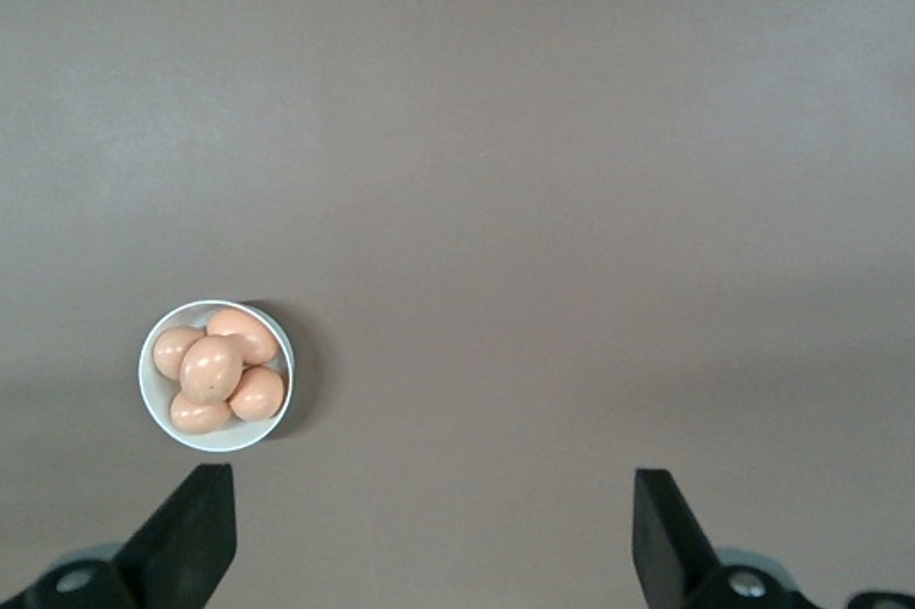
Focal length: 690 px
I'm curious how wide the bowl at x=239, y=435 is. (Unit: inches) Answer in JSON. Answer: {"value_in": 4.5}
